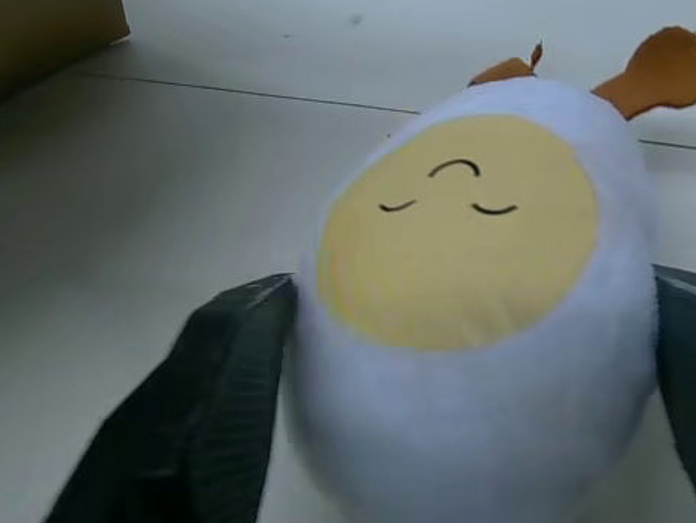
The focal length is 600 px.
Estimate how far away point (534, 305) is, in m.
0.078
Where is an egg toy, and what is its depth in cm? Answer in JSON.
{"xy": [475, 302], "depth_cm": 8.0}
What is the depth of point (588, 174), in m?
0.096
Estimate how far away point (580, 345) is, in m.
0.078
